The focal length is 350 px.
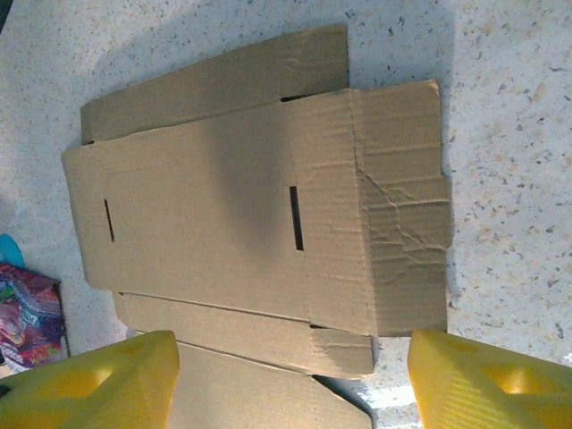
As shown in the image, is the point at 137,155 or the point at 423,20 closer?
the point at 423,20

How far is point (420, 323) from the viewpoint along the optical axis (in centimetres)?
19.6

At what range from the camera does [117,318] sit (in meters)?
0.364

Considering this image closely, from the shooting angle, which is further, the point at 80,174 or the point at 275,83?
the point at 80,174

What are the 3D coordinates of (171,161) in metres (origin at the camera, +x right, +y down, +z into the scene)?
(-0.084, -0.041, 0.253)

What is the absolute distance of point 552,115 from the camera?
153 mm

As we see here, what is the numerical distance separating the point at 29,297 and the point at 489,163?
18.74 inches

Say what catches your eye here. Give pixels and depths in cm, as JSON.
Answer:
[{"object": "slotted panel", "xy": [224, 205], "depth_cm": 23.5}]

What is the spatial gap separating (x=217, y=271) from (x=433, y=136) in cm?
16.6

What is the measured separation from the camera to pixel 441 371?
0.247ft

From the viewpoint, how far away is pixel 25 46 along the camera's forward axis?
0.357m

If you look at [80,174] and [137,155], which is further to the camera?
[80,174]

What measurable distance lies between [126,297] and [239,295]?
14.3 cm

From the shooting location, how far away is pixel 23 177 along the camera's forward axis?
412mm

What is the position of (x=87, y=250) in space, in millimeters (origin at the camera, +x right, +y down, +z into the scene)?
(-202, 33, 351)

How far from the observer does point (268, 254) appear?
225 mm

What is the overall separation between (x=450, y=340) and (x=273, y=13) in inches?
8.10

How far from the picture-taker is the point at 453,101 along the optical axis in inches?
6.74
